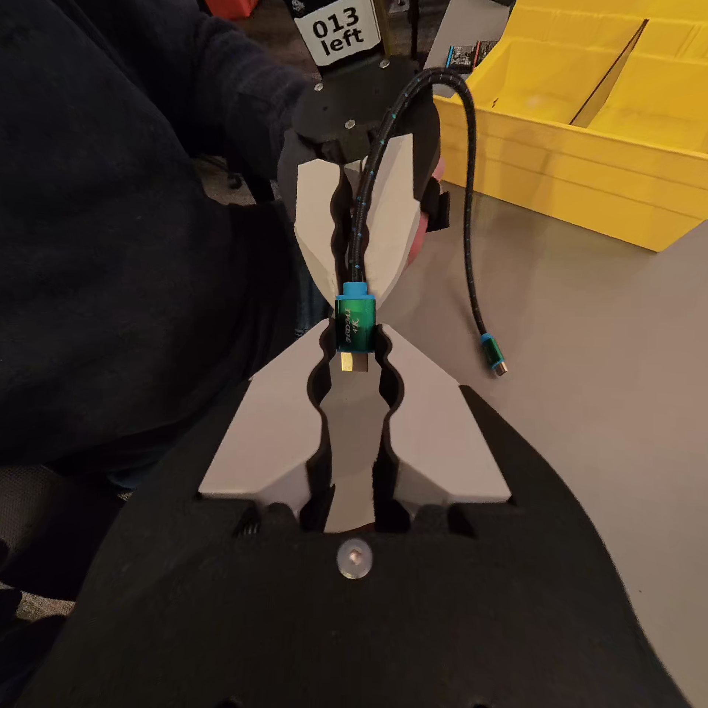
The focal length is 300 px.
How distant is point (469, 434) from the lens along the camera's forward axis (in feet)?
0.253

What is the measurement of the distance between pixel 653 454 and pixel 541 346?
11.9cm

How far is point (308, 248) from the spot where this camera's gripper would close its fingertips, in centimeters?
4.6

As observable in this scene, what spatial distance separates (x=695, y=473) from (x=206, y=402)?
433 millimetres

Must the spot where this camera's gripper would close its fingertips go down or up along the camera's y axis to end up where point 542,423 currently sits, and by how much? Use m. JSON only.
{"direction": "down", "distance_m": 0.078}

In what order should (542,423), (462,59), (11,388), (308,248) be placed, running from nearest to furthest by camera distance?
(308,248) < (11,388) < (542,423) < (462,59)

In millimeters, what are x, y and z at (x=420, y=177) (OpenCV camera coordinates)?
(32, -86, 144)

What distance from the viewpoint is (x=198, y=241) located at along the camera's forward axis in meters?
0.284

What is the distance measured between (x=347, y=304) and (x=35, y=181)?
22.4cm

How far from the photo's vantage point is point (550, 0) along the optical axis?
33.5 cm

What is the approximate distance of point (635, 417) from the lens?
25.4cm

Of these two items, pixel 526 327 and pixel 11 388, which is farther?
pixel 526 327

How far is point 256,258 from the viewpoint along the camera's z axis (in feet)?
1.220

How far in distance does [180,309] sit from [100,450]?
0.150 m

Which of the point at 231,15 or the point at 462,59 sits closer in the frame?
the point at 462,59

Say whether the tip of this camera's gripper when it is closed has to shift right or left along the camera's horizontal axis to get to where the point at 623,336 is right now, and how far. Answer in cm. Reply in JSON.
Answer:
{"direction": "right", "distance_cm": 25.2}

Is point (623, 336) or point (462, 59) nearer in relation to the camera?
point (623, 336)

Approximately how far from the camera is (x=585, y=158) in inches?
10.31

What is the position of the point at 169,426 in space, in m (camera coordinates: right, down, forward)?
(-0.184, 0.073, 0.296)

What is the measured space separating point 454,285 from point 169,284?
28.4 cm

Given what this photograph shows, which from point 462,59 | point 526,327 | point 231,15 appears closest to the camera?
point 526,327

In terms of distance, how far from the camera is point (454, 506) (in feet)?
0.205

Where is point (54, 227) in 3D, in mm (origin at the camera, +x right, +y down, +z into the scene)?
(-202, -85, 200)

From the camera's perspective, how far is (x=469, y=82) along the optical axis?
36.7 centimetres

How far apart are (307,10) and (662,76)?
427mm

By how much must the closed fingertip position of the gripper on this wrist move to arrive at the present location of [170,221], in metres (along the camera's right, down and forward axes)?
(-0.162, -0.101, 0.108)

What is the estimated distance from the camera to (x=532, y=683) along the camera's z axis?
0.125ft
